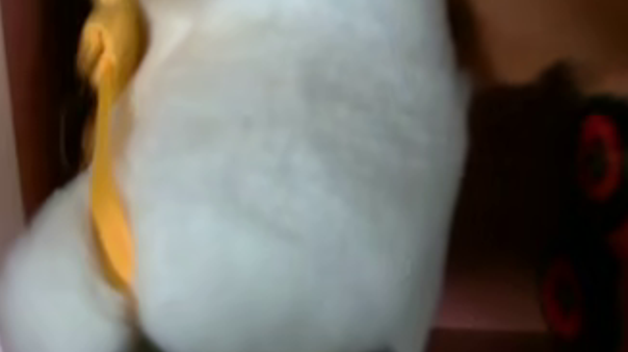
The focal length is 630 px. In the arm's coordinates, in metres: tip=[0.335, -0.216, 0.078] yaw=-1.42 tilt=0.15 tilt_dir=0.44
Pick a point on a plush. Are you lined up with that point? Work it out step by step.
Plush: at (293, 262)
Spot straight below the gripper: (258, 315)
Offset right in the image ≈ 0.005 m
Offset up in the image ≈ 0.017 m
Image right, in the arm's axes = (cos(yaw), sin(yaw)) = (cos(-1.42), sin(-1.42)) = (0.150, -0.989)
Image up, in the arm's axes = (-sin(yaw), cos(yaw)) = (0.989, 0.150)
Move = offset right · image right + offset up · image up = 0.005 · (0.150, -0.989) + 0.017 · (0.989, 0.150) = (0.018, -0.002) m
Goal = tip + move = (0.335, -0.216) + (0.018, -0.002) = (0.353, -0.218) m
Length of the move = √(0.018² + (-0.002)²) = 0.018 m
Lined up (within 0.02 m)? 0.018 < 0.02, so yes
